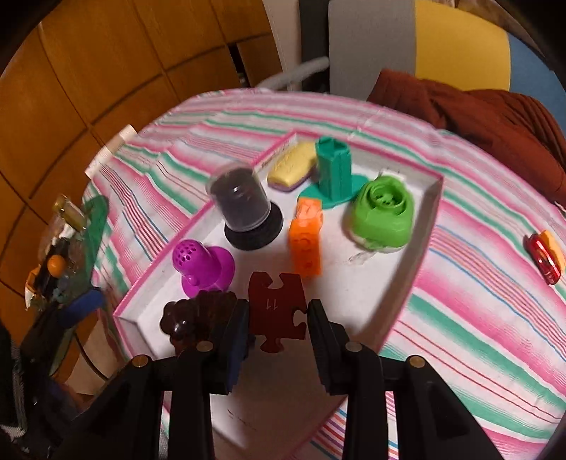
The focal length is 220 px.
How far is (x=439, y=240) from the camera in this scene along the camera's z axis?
15.6 centimetres

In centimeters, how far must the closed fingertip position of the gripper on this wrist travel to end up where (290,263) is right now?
5.4

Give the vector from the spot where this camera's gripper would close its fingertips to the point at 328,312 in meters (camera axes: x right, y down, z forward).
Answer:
(0.035, 0.011, 0.020)

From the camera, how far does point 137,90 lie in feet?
1.79

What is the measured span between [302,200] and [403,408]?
0.535 feet

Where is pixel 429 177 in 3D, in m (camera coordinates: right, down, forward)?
(0.147, -0.067, 0.167)

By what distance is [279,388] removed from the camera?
0.417ft

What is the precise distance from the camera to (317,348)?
0.09 metres

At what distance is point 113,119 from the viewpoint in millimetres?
531

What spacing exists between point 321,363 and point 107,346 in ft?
0.82

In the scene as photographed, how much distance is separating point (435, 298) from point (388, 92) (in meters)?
0.35

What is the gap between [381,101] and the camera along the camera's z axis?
0.30 metres

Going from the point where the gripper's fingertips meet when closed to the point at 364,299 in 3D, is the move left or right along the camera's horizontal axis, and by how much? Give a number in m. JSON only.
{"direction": "right", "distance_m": 0.062}

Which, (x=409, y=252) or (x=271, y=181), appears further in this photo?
(x=271, y=181)

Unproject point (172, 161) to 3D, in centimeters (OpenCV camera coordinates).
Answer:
(-19.6, -15.8, 34.7)

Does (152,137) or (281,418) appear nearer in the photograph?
(281,418)

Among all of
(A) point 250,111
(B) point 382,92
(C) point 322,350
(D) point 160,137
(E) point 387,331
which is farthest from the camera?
(D) point 160,137

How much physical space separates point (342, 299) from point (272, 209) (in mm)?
98

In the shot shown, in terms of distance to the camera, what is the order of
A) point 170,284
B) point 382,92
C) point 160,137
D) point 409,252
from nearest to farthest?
point 409,252
point 170,284
point 382,92
point 160,137

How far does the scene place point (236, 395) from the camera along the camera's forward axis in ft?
0.42

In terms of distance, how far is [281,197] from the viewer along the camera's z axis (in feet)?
0.72

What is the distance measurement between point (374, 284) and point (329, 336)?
85 millimetres

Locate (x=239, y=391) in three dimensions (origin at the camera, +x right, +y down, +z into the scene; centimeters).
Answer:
(-2.8, 10.5, 13.1)

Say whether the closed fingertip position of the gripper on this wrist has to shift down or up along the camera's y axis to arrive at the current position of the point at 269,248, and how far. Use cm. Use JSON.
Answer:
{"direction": "up", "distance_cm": 3.5}

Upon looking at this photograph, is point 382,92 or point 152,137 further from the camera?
point 152,137

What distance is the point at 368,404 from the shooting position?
0.05 m

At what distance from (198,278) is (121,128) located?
0.83m
